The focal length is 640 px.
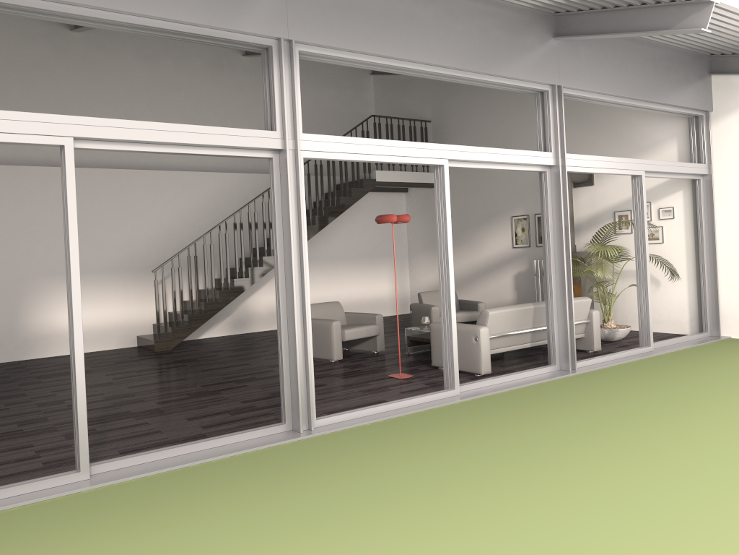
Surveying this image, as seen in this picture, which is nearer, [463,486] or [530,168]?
[463,486]

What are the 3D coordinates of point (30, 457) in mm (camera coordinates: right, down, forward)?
(-2497, 1509, 4713)

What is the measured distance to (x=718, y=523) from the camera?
3.08 meters

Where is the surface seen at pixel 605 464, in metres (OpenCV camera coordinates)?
(1.46, 1.31, 3.97)

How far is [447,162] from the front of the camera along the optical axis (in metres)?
5.96

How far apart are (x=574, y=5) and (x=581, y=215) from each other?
4797 mm

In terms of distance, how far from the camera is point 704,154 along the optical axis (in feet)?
28.4

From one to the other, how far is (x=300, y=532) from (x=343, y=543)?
10.5 inches

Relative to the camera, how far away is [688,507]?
3.27 metres

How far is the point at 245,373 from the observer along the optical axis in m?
7.77

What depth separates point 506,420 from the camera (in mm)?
5072

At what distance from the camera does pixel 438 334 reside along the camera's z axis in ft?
24.0

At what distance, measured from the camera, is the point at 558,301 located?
690cm

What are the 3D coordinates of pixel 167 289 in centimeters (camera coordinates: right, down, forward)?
(-353, 64, 1116)

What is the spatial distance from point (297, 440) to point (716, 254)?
6625 millimetres

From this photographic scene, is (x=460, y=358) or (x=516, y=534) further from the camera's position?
(x=460, y=358)

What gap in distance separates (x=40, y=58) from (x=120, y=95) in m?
1.39

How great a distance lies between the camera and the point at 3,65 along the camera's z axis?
35.1 feet

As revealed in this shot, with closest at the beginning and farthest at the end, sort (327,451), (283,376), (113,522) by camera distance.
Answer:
(113,522), (327,451), (283,376)

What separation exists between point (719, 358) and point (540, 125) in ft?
10.9

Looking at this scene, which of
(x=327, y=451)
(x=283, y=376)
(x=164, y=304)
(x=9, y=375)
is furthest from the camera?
(x=164, y=304)

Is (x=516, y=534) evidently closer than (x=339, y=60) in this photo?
Yes

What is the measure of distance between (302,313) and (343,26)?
2.37 meters
